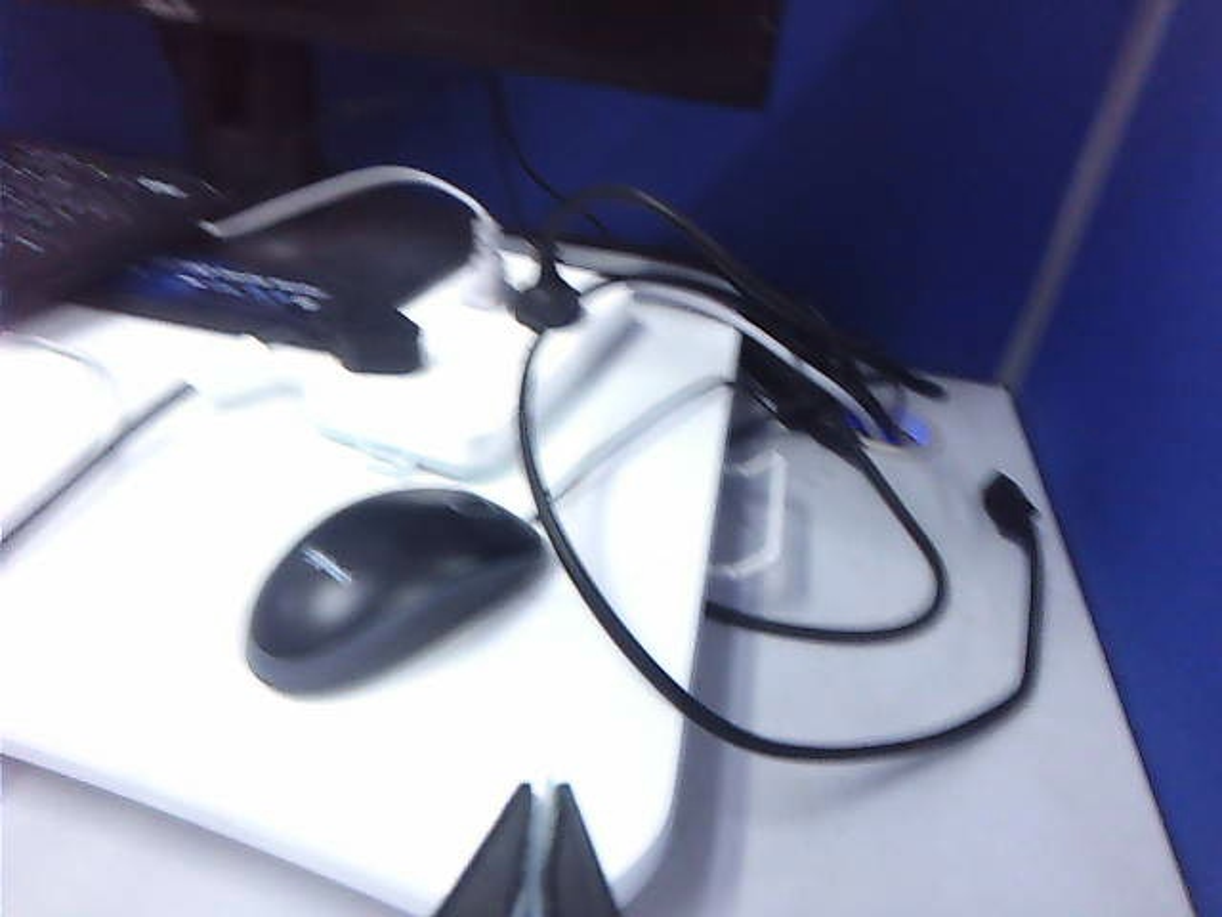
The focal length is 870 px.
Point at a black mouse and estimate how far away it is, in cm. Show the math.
Position in the image: (382, 583)
Edge pixels: (248, 658), (502, 510)
Span in the image = sqrt((502 - 248)^2 + (658 - 510)^2) = 294 px
True span: about 9.9 cm
Depth = focal length * true span / span in the image = 870 * 9.9 / 294 = 29.3 cm
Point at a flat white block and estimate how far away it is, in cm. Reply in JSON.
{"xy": [487, 392], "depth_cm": 39.1}
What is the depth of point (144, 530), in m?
0.334
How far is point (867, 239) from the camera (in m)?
0.603
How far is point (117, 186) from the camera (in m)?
0.504
